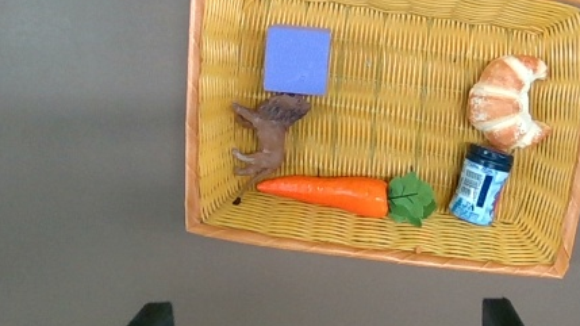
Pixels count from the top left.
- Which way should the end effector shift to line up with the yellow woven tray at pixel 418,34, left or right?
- Confirmed: right.
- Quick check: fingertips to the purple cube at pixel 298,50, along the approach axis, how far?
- Around 34.5 cm to go.
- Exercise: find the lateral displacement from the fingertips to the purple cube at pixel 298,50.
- Estimate: 4.9 cm left.
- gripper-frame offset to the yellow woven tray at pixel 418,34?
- It's 7.1 cm right, 10.1 cm up and 40.3 cm forward in the gripper's frame.
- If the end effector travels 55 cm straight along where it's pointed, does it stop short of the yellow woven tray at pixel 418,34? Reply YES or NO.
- NO
